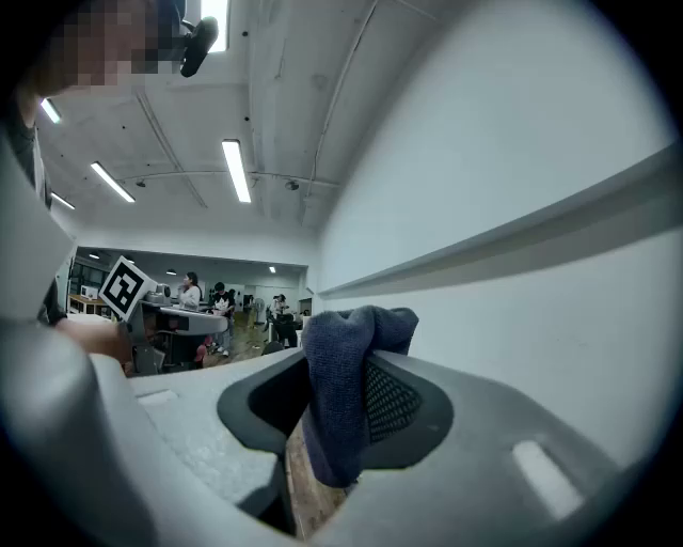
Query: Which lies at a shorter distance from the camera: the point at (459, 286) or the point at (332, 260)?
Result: point at (459, 286)
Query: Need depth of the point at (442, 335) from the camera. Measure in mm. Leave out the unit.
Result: 766
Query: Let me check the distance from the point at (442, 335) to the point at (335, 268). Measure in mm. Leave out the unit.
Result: 1590
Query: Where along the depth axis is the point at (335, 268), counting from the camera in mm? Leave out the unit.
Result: 2181
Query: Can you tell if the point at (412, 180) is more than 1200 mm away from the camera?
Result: no
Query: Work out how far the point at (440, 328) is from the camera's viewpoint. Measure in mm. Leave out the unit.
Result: 788
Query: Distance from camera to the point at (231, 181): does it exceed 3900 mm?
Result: no
